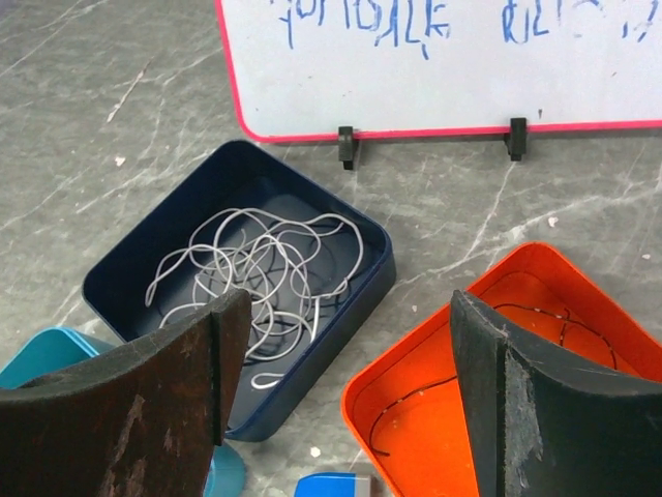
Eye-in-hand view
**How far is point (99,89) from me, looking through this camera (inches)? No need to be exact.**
22 in

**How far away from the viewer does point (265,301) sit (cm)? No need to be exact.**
38 cm

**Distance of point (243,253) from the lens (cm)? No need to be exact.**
41 cm

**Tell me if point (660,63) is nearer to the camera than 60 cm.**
yes

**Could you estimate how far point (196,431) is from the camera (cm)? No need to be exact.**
11 cm

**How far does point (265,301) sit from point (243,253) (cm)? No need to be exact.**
6 cm

